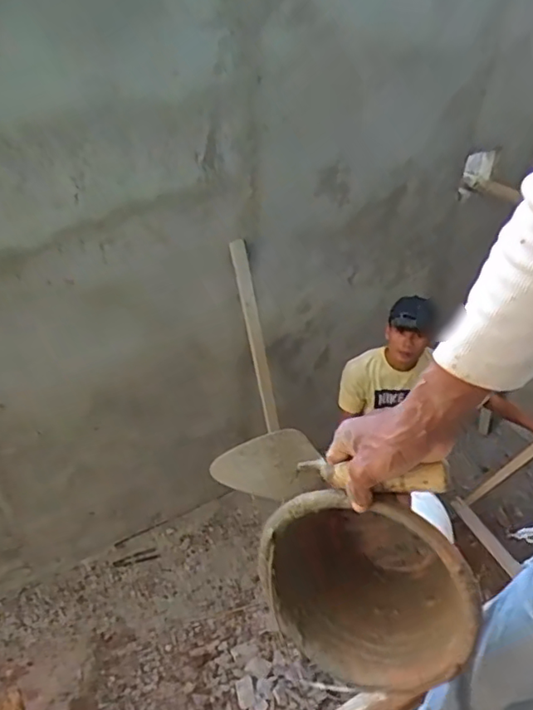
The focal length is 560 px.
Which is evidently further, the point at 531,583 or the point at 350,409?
the point at 350,409

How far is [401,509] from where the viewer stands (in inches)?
23.21

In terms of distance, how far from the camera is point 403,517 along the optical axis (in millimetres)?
587

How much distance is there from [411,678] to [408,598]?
121 millimetres

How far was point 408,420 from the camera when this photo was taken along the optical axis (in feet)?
1.724

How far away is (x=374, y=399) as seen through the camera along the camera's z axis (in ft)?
8.335

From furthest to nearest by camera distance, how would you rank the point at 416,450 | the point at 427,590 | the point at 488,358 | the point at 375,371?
1. the point at 375,371
2. the point at 427,590
3. the point at 416,450
4. the point at 488,358

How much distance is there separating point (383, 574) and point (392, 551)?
0.033 metres

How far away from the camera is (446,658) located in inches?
24.37

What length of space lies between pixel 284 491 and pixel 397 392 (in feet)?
6.249

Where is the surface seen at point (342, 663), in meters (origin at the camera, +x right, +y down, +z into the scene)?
(0.096, 0.389, 0.705)

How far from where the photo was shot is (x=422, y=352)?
232.3cm

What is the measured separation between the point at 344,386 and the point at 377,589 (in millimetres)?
1769

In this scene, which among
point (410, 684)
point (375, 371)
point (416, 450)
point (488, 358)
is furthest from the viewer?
point (375, 371)

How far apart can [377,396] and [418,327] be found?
0.419m

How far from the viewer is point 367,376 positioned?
251.2 centimetres

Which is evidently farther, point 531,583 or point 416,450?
point 531,583

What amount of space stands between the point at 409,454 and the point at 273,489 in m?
0.209

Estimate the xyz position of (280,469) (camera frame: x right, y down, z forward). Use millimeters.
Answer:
(17, 139, 675)

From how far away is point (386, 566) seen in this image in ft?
2.652

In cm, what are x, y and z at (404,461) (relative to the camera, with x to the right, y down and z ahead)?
(13.1, 10.1, 52.9)

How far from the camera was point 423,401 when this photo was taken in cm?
52.2

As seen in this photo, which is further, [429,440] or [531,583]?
[531,583]
